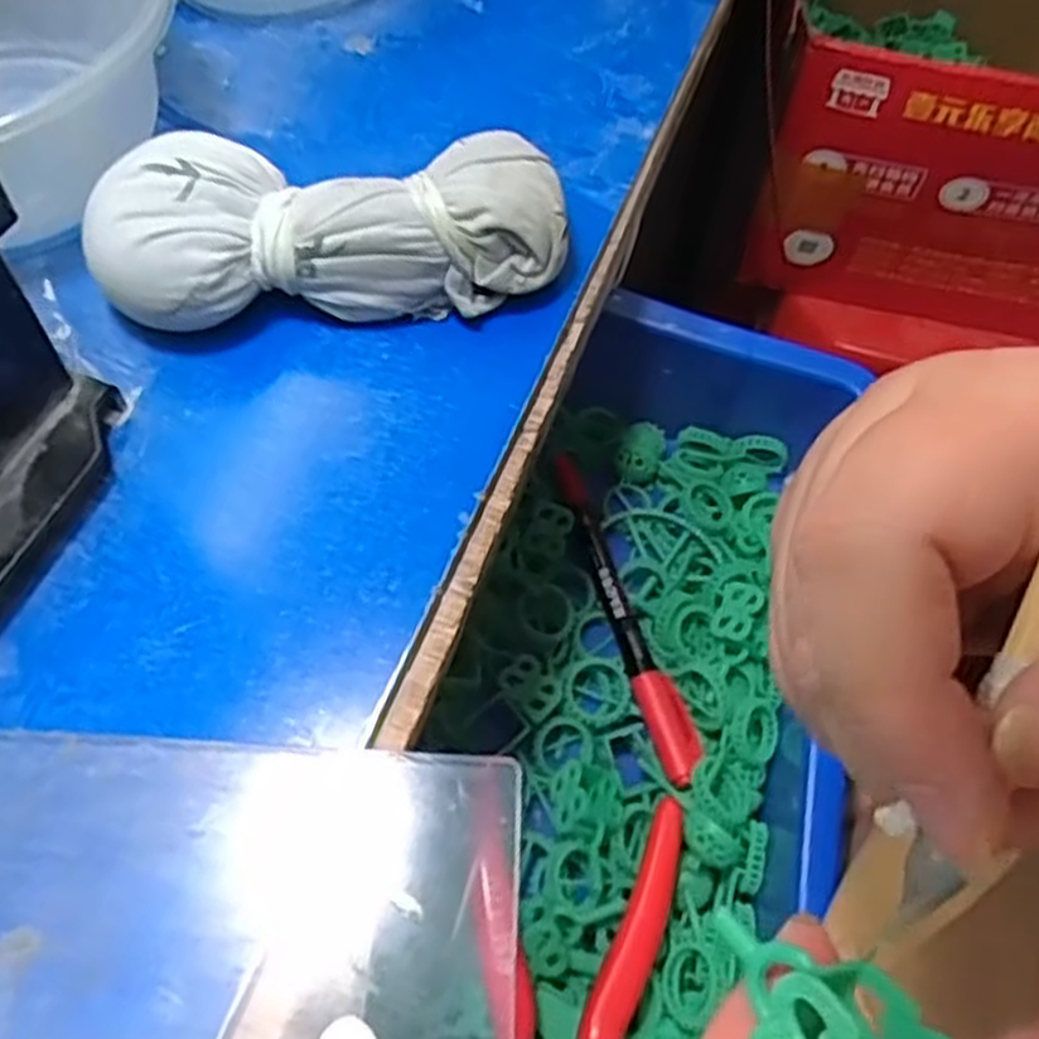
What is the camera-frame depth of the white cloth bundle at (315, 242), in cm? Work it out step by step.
Opposite edges: (83, 233), (568, 233)
True span across the line of sight ≈ 14.3 cm
Span in the image = 568 - 83 = 485 px
Focal length ≈ 960 px
Distance = focal length * true span / span in the image = 960 * 14.3 / 485 = 28.3 cm
